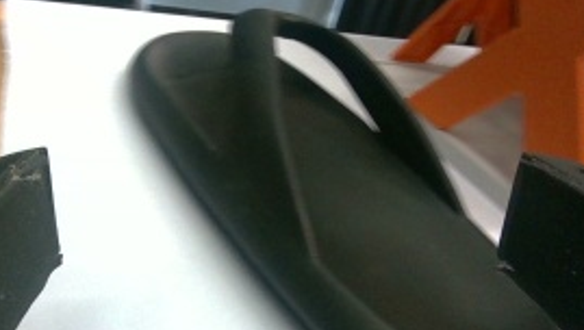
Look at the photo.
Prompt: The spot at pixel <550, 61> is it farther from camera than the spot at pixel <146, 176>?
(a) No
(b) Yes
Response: b

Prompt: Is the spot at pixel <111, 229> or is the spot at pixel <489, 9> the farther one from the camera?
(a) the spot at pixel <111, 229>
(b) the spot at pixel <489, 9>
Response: b

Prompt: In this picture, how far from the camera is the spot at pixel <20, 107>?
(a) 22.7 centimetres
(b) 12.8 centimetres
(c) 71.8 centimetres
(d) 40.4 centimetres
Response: a

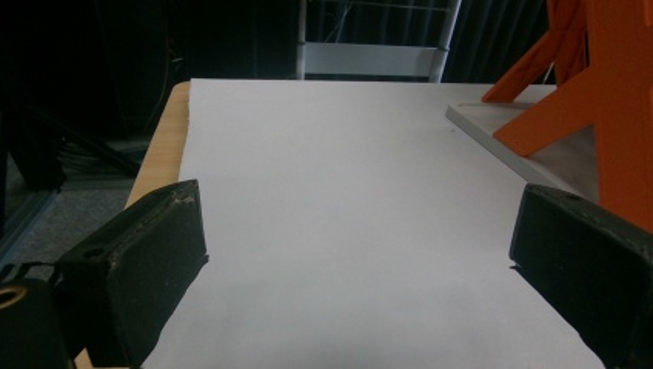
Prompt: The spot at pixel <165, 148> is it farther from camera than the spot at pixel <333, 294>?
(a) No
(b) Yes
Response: b

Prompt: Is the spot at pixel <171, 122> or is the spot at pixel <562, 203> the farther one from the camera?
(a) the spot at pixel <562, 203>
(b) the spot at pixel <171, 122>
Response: b

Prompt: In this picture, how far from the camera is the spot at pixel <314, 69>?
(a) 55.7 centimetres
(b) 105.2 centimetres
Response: b

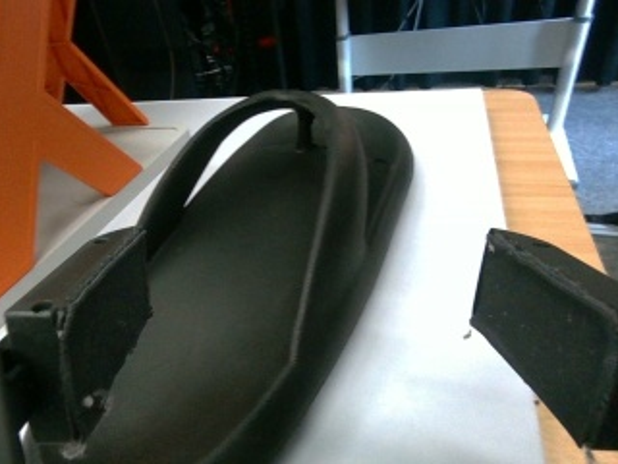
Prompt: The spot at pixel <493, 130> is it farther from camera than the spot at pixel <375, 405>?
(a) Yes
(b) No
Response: a

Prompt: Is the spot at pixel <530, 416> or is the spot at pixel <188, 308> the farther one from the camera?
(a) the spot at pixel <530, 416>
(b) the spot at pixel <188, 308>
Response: b

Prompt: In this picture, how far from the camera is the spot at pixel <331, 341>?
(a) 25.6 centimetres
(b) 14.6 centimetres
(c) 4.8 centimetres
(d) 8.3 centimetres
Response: b

